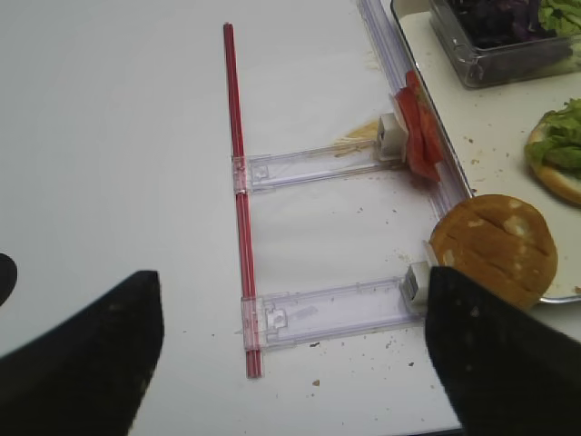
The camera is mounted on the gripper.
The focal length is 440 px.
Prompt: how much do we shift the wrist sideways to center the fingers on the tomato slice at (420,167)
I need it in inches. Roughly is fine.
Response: Right by 4 inches.

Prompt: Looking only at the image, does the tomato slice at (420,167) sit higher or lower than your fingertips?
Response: Higher.

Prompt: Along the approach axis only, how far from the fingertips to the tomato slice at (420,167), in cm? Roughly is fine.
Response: ~24 centimetres.

